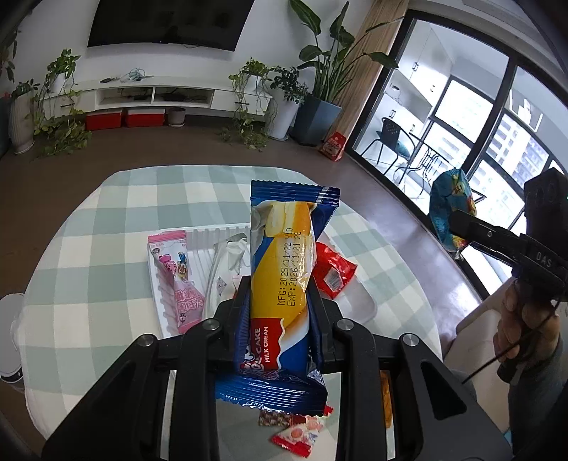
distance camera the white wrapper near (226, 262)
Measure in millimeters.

270 millimeters

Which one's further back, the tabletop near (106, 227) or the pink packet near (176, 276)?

the tabletop

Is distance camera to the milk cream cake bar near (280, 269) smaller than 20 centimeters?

yes

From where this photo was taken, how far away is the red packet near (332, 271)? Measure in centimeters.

30.6 centimeters

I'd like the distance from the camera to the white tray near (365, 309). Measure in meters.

0.301 meters

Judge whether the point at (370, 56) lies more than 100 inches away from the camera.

no

